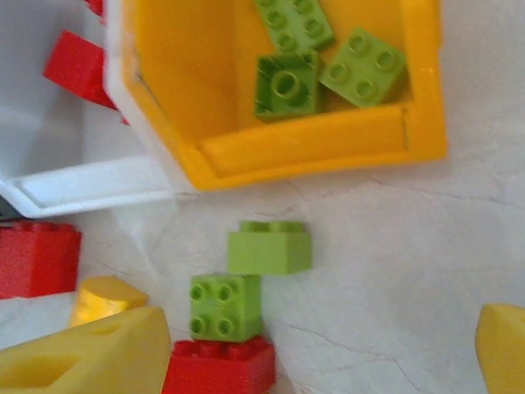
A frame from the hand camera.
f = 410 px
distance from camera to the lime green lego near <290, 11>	21.9 centimeters.
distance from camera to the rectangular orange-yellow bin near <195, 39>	20.1 centimeters.
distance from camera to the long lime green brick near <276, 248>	18.6 centimeters.
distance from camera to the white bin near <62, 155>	25.9 centimeters.
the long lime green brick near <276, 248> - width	2.4 centimeters.
